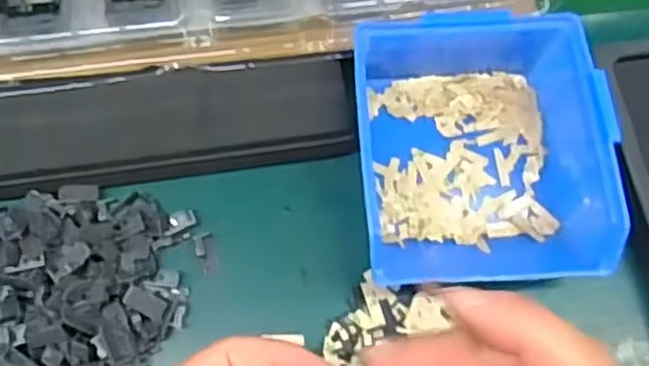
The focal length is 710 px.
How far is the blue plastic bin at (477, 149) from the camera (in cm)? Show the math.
Edges: (358, 139), (620, 139)
True size ≈ 14.1 cm
Apparent size = 620 - 358 = 262 px
Depth = focal length × true size / apparent size = 710 × 14.1 / 262 = 38.2 cm
